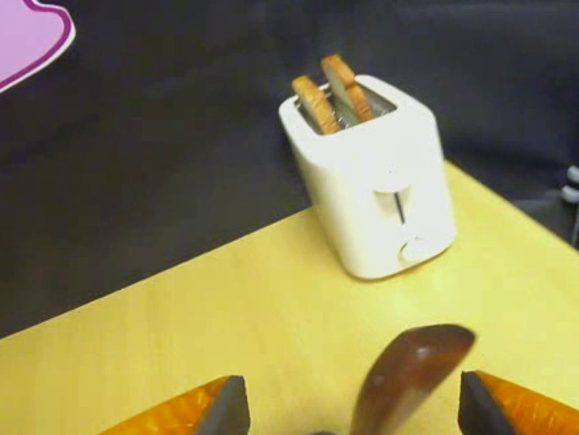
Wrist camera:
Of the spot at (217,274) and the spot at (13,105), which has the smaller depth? spot at (13,105)
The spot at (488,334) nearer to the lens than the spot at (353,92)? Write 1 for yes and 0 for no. 1
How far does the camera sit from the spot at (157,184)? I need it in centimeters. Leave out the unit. 47.1
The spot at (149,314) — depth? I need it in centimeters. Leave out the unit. 49.4
